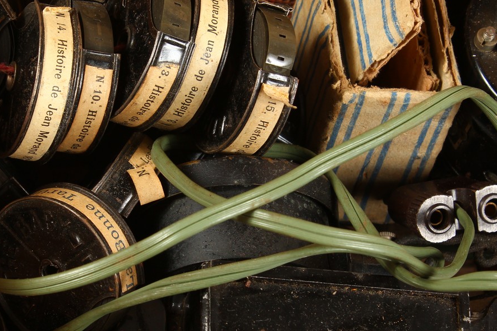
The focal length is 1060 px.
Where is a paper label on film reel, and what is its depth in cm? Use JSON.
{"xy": [49, 84], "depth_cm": 31.5}
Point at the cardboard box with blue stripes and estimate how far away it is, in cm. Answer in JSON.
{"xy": [372, 56], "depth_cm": 35.1}
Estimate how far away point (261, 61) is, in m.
0.323
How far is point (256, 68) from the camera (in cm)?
32.2
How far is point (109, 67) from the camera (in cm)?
31.9
